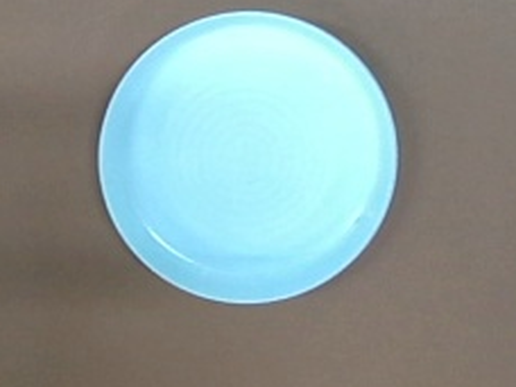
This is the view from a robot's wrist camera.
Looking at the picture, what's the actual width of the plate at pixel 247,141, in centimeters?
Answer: 19
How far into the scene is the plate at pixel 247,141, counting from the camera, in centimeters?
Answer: 56
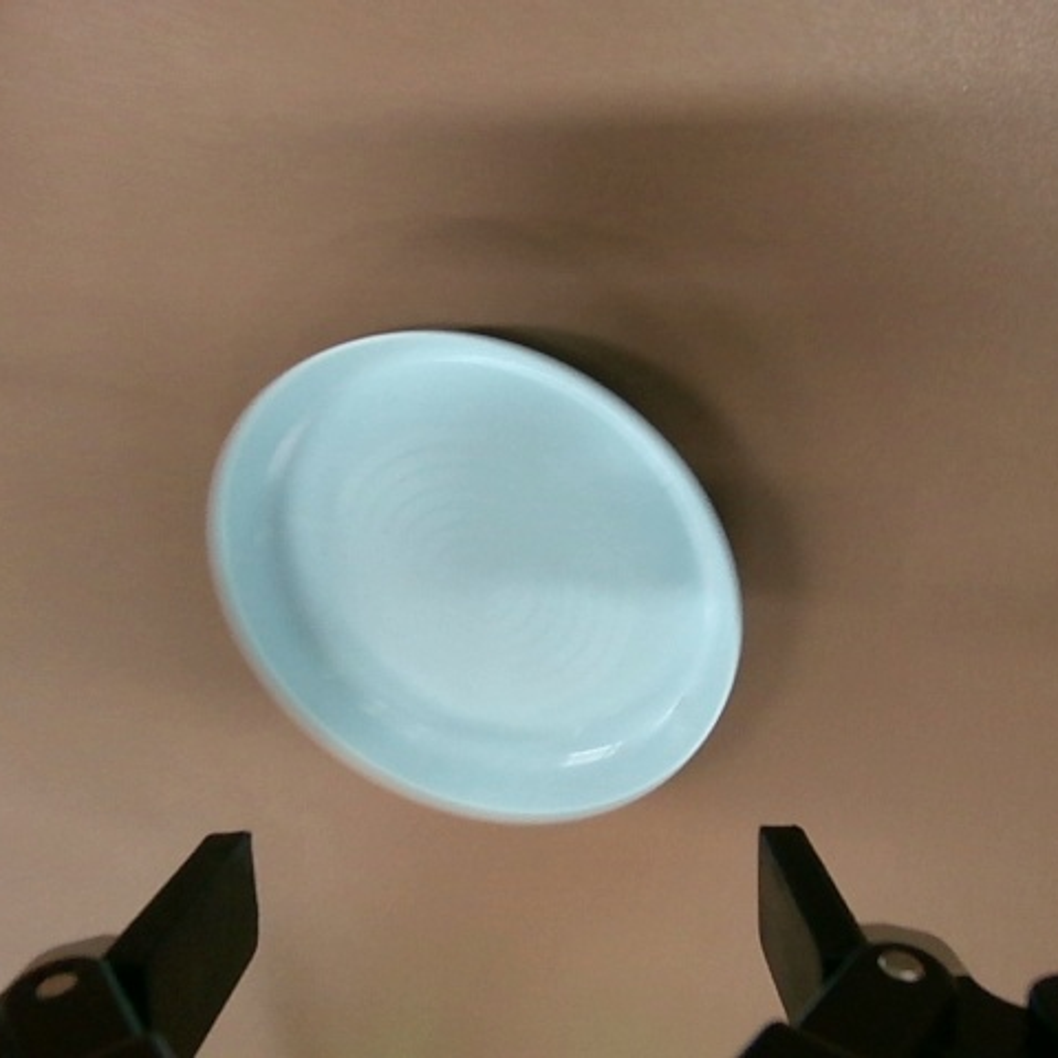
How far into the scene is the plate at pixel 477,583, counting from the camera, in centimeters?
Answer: 30
